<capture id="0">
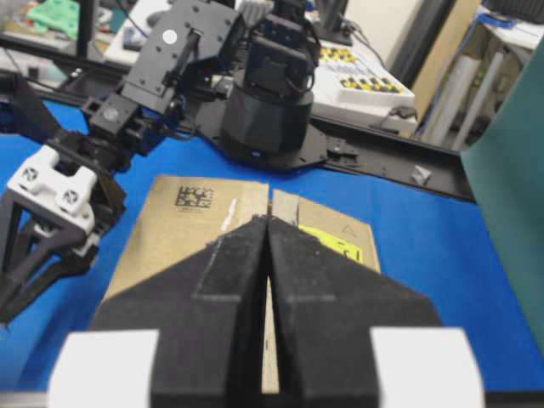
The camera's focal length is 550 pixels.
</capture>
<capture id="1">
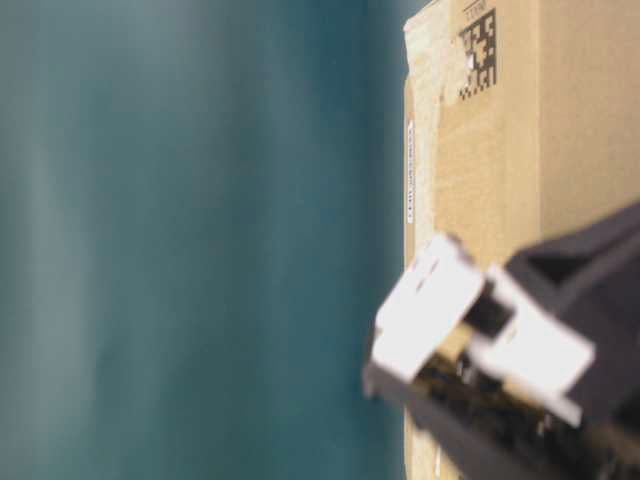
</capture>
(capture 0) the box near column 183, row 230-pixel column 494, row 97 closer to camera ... The box near column 183, row 230
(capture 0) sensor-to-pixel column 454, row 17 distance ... 3.26 m
